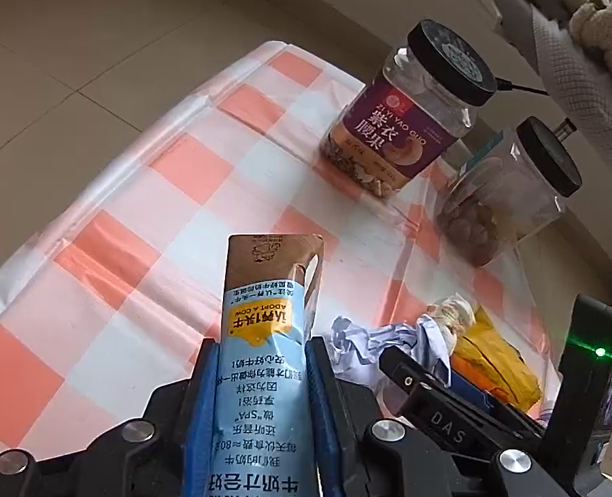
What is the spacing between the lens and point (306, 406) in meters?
0.10

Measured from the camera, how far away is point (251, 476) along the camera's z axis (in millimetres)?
84

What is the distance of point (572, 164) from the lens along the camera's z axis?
394mm

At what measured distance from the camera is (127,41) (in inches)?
30.31

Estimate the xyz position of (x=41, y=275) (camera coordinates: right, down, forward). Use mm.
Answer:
(-169, 17, 230)

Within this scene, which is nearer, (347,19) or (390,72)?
(390,72)

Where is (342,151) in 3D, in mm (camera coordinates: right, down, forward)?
(37, -97, 410)

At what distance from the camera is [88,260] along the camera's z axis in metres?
0.25

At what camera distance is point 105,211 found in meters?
0.28

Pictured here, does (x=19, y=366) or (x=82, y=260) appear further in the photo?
(x=82, y=260)

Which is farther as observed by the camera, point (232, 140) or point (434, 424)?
point (232, 140)

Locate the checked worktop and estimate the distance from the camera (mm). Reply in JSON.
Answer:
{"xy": [109, 234], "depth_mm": 270}

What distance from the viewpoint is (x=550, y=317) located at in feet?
3.38

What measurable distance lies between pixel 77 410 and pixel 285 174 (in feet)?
0.88

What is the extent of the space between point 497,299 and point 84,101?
720 millimetres

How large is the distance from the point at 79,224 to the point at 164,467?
9.49 inches

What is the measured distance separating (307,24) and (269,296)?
1.26 metres

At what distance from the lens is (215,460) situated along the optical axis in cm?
8.7

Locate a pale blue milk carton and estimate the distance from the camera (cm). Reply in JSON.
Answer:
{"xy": [264, 411], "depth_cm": 9.6}
